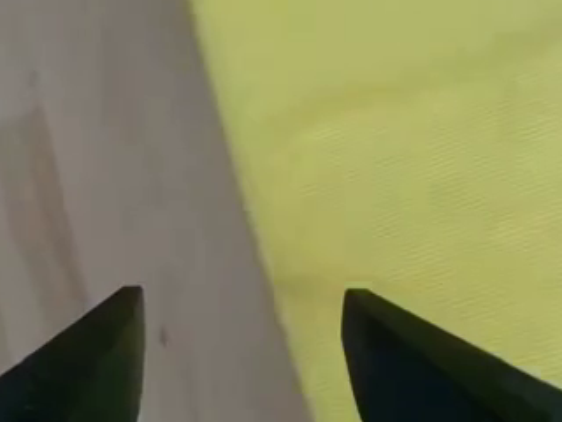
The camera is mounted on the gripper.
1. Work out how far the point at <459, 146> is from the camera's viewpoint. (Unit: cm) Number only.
23.1
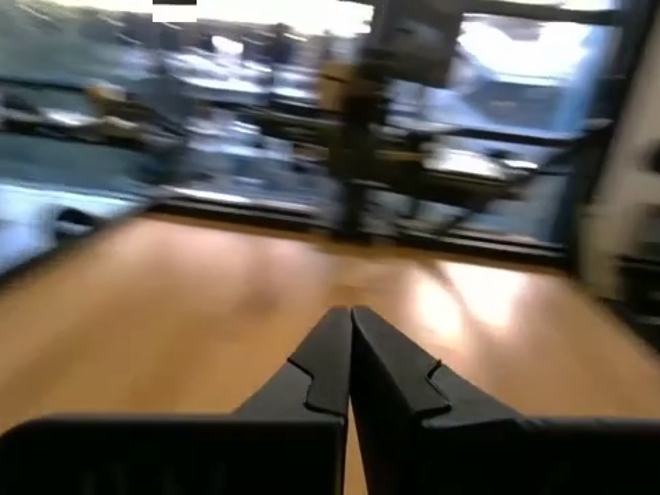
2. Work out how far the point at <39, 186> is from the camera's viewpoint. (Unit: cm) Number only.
348.0
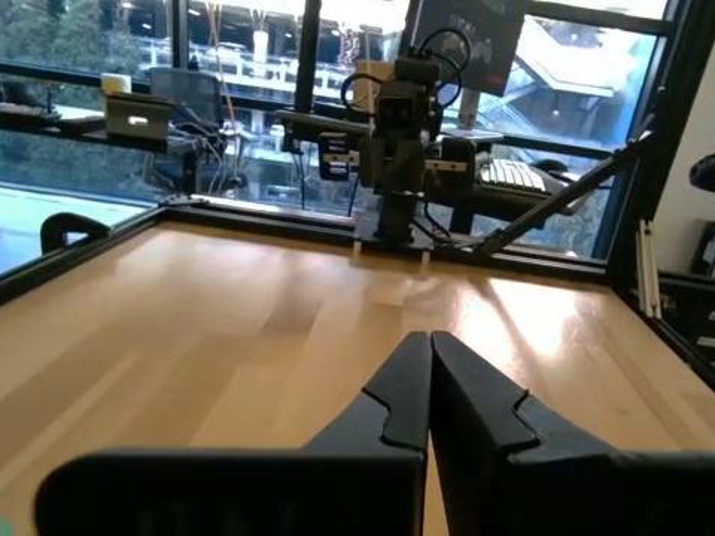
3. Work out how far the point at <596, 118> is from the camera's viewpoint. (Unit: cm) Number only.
338.0
